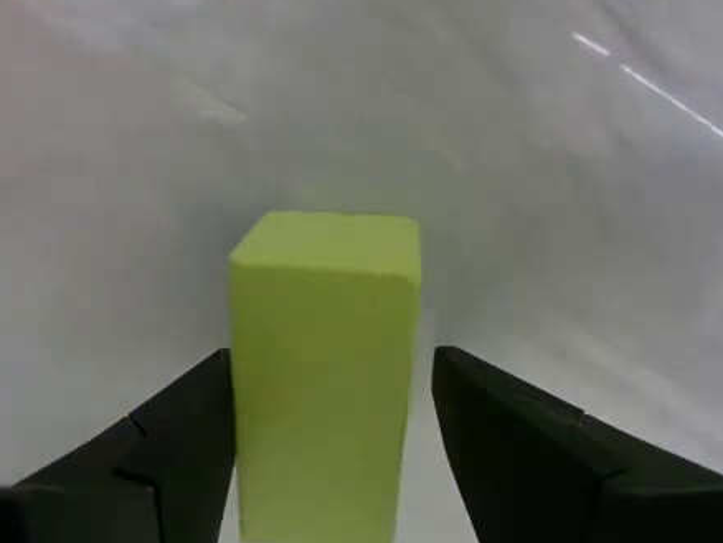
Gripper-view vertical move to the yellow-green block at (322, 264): Up.
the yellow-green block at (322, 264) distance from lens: 0.086 metres.
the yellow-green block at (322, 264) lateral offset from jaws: Left by 0.007 metres.
